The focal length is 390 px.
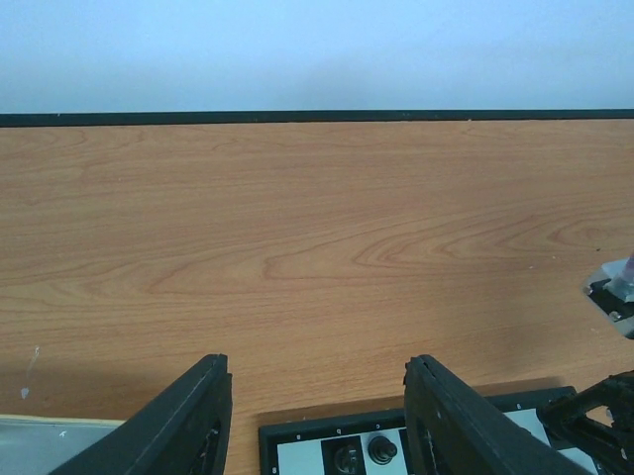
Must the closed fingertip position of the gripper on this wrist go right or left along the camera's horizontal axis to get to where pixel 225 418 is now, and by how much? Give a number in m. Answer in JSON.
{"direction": "left", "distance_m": 0.023}

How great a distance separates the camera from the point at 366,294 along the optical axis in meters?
0.380

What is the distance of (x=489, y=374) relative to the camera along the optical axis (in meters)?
0.356

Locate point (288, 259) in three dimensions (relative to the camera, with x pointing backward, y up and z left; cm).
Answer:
(-38.7, -2.1, 2.5)

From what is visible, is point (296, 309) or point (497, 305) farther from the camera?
point (497, 305)

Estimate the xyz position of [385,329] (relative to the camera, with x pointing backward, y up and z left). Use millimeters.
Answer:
(-365, -85, -68)

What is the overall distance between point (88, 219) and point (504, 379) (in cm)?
42.6

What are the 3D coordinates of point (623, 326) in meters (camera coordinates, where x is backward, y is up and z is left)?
(-0.218, -0.050, -0.176)

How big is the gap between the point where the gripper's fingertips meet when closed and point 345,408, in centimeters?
25.4

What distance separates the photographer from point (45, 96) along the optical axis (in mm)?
440

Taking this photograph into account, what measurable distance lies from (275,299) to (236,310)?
0.038 metres

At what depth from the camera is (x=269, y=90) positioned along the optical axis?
1.592 feet

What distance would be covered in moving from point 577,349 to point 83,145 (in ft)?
1.834

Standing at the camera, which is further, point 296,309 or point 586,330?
point 586,330

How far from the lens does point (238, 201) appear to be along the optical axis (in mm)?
414

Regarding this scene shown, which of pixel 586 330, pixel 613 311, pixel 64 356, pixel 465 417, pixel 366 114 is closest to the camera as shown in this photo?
pixel 465 417

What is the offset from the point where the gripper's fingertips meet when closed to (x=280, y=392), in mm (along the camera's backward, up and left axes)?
(-228, -94, 29)

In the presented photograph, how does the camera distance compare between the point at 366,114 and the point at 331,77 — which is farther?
the point at 366,114

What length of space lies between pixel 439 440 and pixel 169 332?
0.302 m

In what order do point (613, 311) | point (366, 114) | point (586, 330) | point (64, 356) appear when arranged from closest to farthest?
1. point (613, 311)
2. point (64, 356)
3. point (586, 330)
4. point (366, 114)

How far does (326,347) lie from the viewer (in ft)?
1.141

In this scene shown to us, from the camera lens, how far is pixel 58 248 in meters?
0.359

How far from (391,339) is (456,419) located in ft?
1.001

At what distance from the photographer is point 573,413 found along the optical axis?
253 millimetres

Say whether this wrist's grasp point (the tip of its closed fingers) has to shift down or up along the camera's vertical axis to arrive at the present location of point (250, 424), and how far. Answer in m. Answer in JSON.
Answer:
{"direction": "down", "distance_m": 0.113}

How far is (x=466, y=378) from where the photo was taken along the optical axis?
0.351 m

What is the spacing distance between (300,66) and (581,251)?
394mm
